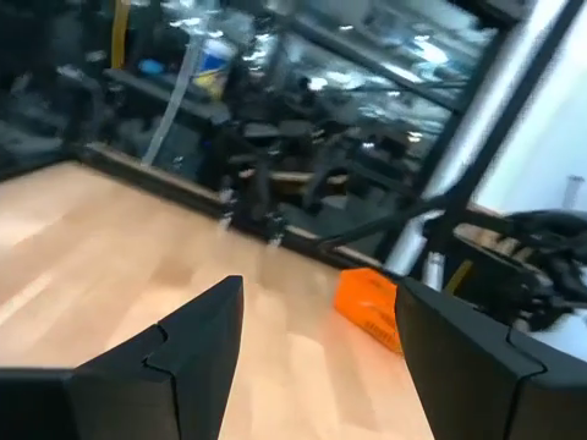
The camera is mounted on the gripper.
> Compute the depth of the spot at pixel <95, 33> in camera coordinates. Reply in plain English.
Around 247.4cm.
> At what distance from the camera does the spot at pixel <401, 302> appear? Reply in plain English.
About 10.2cm.
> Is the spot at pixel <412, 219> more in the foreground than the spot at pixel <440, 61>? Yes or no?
yes
